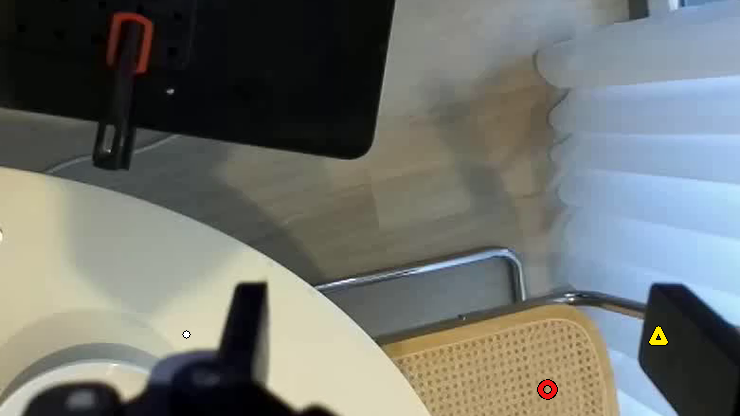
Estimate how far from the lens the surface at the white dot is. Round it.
0.6 meters
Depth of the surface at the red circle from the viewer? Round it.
1.1 meters
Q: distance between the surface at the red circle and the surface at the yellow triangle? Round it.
1.0 meters
